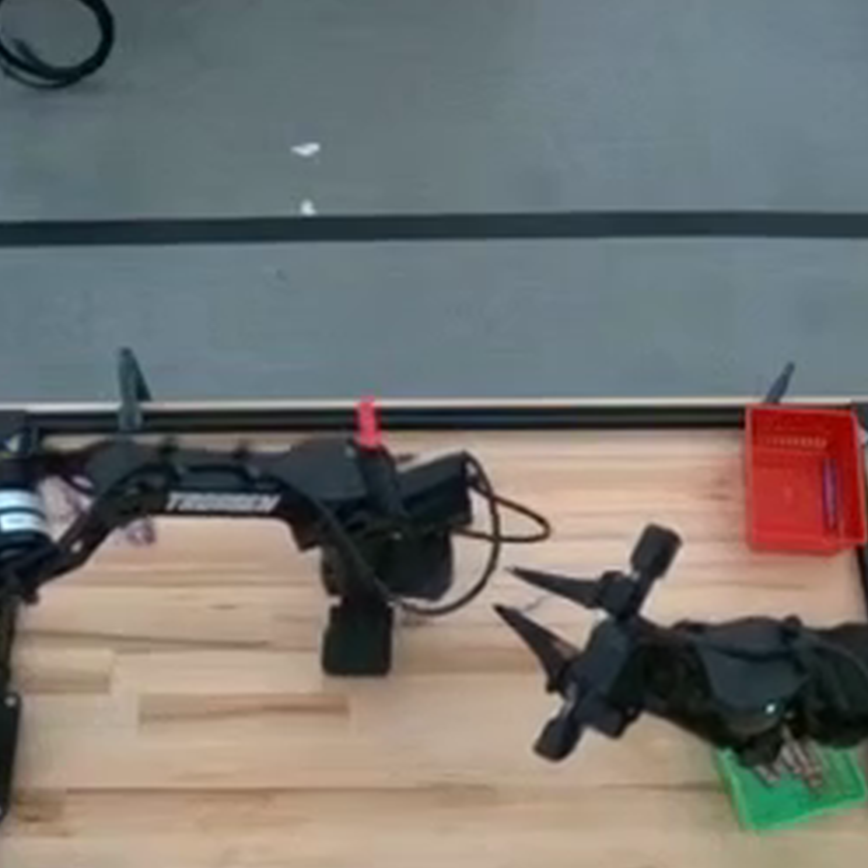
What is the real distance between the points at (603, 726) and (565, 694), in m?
0.076
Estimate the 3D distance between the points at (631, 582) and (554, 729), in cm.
11.6
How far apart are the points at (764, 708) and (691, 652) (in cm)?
9.4
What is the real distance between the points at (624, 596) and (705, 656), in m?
0.068
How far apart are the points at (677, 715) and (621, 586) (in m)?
0.096
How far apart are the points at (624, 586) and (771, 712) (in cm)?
13.8
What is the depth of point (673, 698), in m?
0.756
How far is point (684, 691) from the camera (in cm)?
75.3
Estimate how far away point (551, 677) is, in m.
0.786
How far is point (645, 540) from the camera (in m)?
0.756
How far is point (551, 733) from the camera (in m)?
0.784
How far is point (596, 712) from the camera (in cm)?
72.1
